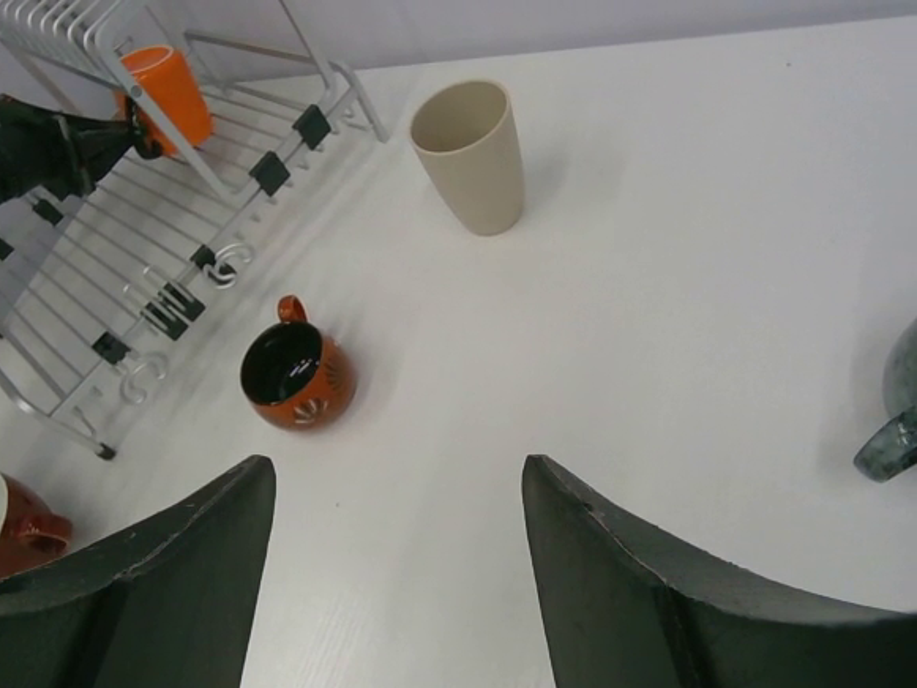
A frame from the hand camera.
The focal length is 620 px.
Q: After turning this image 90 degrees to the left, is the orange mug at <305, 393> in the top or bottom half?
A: Bottom
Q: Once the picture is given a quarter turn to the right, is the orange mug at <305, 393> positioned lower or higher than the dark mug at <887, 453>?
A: Higher
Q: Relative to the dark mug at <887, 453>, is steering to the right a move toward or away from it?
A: Toward
